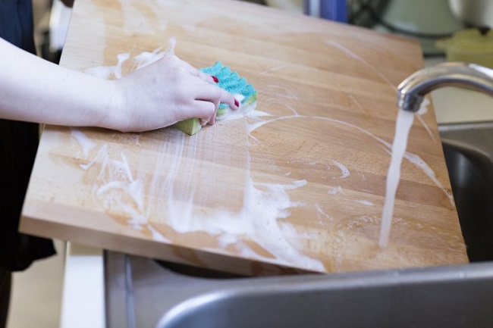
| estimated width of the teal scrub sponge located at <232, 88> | 7.6 cm |
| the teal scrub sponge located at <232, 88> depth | 118.7 cm |
